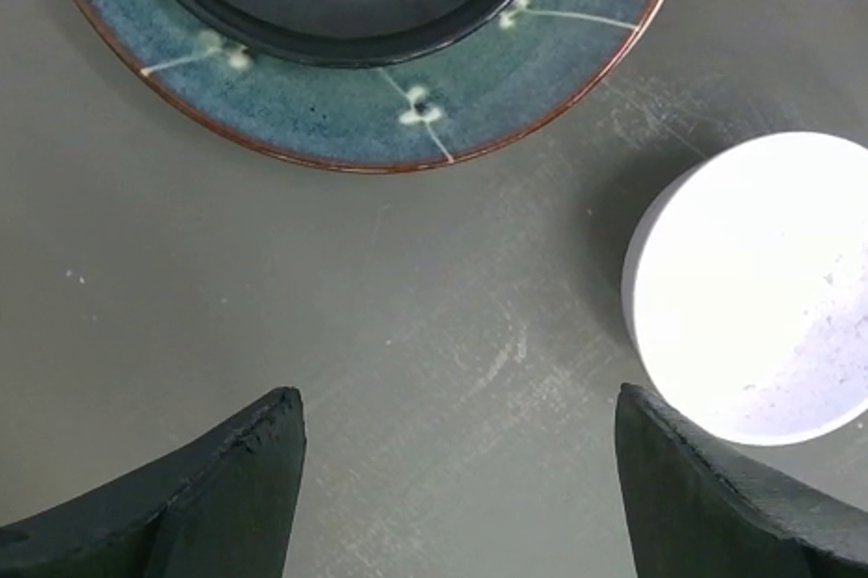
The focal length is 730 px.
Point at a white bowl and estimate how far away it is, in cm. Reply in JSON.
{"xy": [779, 268], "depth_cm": 29.7}
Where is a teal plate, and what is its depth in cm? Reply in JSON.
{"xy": [456, 105], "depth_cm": 24.7}
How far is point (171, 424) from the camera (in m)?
0.291
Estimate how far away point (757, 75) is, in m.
0.287
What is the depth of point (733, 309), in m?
0.299
